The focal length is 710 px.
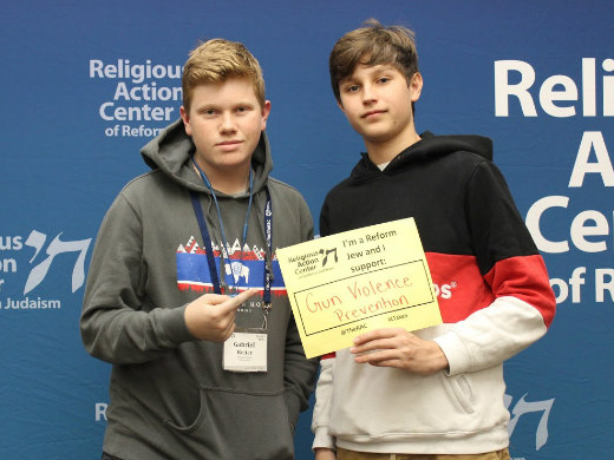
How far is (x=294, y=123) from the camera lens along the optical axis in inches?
102

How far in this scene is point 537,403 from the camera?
2687mm

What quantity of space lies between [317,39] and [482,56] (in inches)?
24.3

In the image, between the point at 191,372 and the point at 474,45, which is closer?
the point at 191,372

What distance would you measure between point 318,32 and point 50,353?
1.51 metres

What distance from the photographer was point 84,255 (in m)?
2.50

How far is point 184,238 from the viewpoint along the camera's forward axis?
1.73 m

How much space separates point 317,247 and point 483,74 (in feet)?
4.40

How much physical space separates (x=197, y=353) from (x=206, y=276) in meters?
0.19

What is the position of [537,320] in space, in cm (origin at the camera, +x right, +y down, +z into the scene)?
(53, 21, 168)

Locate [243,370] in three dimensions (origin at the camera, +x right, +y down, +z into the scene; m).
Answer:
(-0.15, 0.34, 1.71)

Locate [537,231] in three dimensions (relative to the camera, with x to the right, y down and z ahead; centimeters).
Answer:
(85, 1, 267)

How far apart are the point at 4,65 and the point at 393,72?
4.79ft

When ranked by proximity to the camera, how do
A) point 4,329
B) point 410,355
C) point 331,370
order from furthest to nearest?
1. point 4,329
2. point 331,370
3. point 410,355

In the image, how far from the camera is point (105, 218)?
5.69ft

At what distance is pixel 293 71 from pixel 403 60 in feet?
2.65

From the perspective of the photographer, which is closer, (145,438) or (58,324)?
(145,438)

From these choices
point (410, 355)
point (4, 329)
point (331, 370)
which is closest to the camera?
point (410, 355)

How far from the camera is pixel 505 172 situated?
2.67m

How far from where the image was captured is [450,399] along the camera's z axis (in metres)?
1.69

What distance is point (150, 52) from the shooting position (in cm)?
252

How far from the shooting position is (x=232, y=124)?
173 cm
